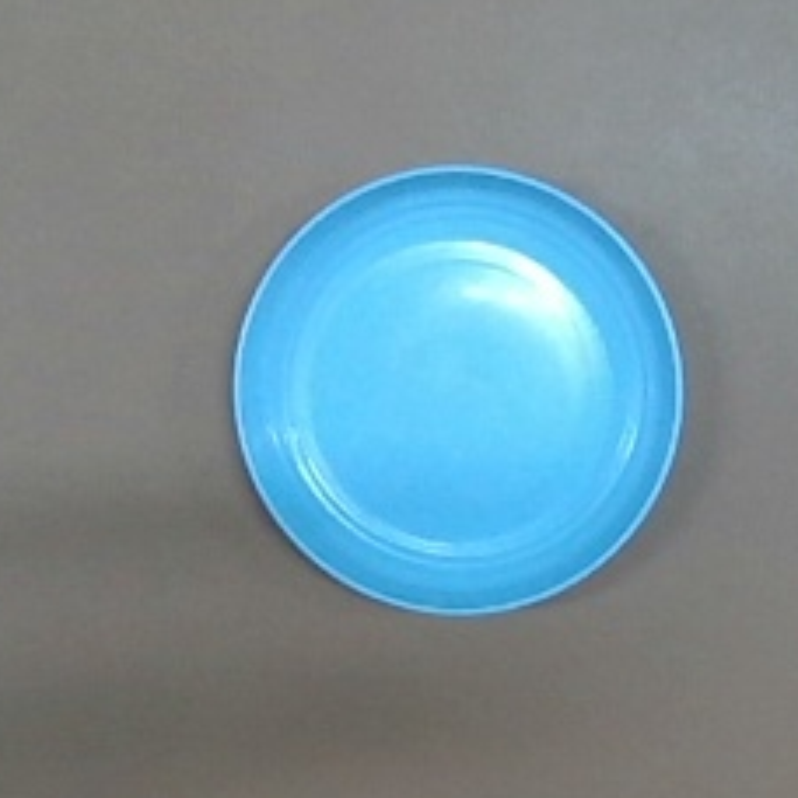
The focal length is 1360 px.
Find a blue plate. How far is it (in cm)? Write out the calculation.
Position in the image: (456, 355)
Endpoints: (458, 169), (458, 614)
Apparent size = 614 - 169 = 445 px
True size ≈ 19.5 cm
Depth = focal length * true size / apparent size = 1360 * 19.5 / 445 = 59.6 cm
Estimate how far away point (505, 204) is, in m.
0.590
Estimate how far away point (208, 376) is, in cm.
61.9
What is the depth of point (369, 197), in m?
0.582
